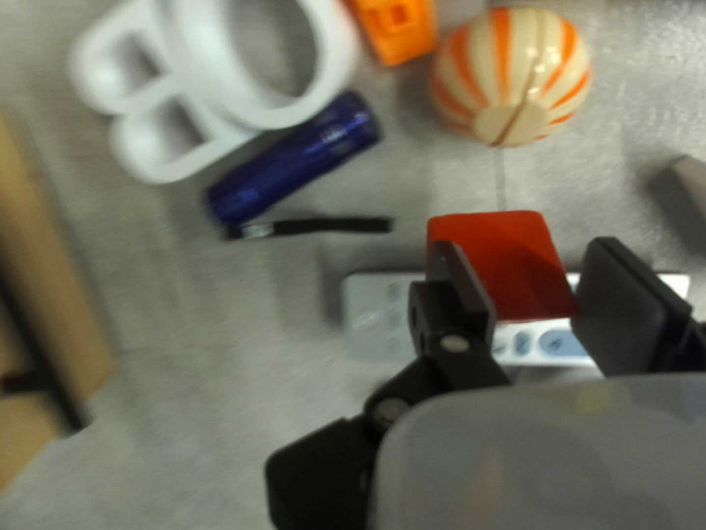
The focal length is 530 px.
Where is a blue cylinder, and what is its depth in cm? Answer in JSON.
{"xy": [292, 162], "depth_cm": 21.5}
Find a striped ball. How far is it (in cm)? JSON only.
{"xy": [509, 74], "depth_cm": 16.4}
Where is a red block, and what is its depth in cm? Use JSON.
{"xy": [498, 257], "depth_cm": 16.6}
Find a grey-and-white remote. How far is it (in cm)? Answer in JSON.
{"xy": [381, 315], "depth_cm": 23.4}
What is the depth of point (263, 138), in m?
0.235
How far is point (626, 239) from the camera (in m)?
0.229
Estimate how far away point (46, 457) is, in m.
0.355
